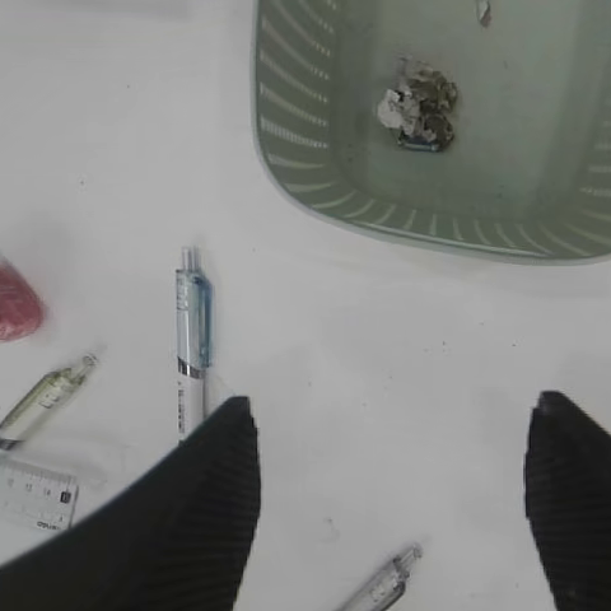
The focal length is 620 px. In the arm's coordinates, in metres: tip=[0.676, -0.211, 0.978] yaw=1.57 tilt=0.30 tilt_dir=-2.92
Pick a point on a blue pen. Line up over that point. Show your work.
Blue pen: at (192, 285)
Going straight down, the gripper lands at: (406, 280)
Offset right in the picture ~ -0.104 m
Offset up in the picture ~ -0.002 m
Picture right, in the arm's axes = (cos(yaw), sin(yaw)) = (cos(1.57), sin(1.57)) = (0.001, 1.000)
Picture up, in the arm's axes = (-sin(yaw), cos(yaw)) = (-1.000, 0.001)
Move = offset right * picture right + offset up * picture up = -0.104 * (0.001, 1.000) + (-0.002) * (-1.000, 0.001) = (0.002, -0.104) m
Goal = tip + move = (0.676, -0.211) + (0.002, -0.104) = (0.678, -0.315) m
Length of the move = sqrt(0.002**2 + (-0.104)**2) = 0.104 m
Lined up already (within 0.02 m)? 0.104 >= 0.02, so no
